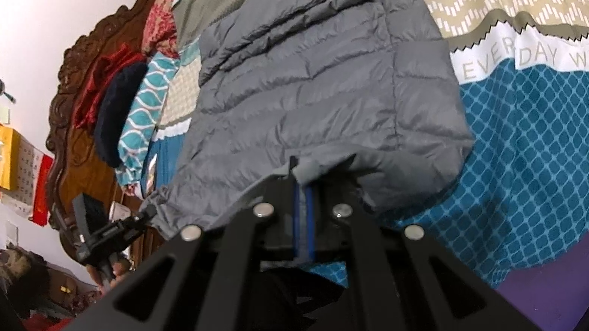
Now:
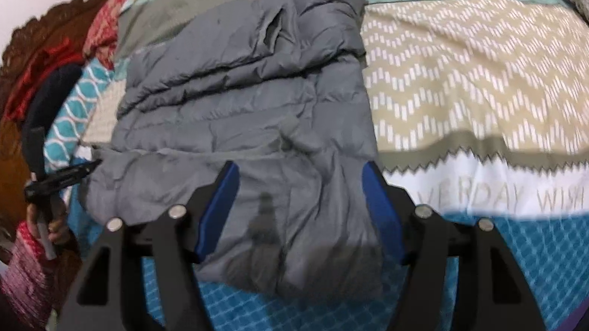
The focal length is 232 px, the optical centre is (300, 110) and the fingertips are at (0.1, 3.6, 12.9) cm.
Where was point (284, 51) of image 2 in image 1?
out of view
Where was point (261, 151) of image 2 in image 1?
[354, 57]
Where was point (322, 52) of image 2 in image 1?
out of view
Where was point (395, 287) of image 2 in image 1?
[479, 135]
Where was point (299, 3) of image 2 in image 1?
out of view
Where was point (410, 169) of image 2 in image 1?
[468, 47]
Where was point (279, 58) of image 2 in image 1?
out of view
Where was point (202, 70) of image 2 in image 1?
[281, 17]
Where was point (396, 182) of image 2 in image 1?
[459, 58]
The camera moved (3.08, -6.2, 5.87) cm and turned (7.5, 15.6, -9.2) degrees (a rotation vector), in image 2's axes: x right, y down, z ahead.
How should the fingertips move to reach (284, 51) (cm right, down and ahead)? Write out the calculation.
In image 1: out of view, so can't triangulate
Depth by eye ≈ 28.1 cm
Right of the camera ≈ -1.9 cm
Down from the camera ≈ -7.3 cm
Offset = (right, down, depth) - fingertips = (-1.9, -7.3, 28.1) - (0.1, 3.6, 12.9) = (-2.0, -10.9, 15.2) cm
Between the fingers? no
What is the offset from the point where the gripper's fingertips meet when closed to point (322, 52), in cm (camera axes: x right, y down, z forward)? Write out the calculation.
In image 1: out of view, so can't triangulate
Depth by eye ≈ 24.0 cm
Right of the camera ≈ 2.4 cm
Down from the camera ≈ -6.2 cm
Offset = (right, down, depth) - fingertips = (2.4, -6.2, 24.0) - (0.1, 3.6, 12.9) = (2.3, -9.8, 11.1) cm
Between the fingers? no
